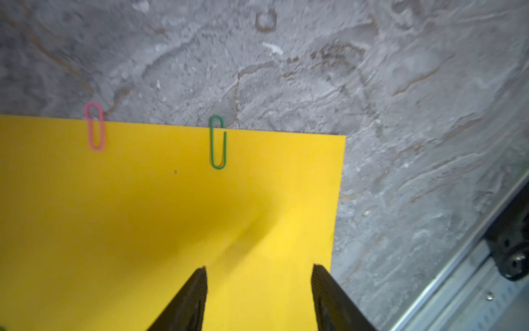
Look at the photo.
The pink paperclip @ <95, 126> within 5 centimeters of the fingers' ends? (yes/no)
Answer:
no
Is the gripper lined up with the yellow sheet @ <143, 215> to within 4.7 centimeters? (yes/no)
Answer:
no
vertical offset of the green paperclip @ <218, 142> from the tool axis in the end effector's frame?
Answer:
up: 5.3 centimeters
What's the horizontal offset of the green paperclip @ <218, 142> from the tool tip in this view?
Answer:
left: 2.3 centimeters
How far to go forward till I'm level with the yellow sheet @ <143, 215>?
Answer:
1.8 centimeters
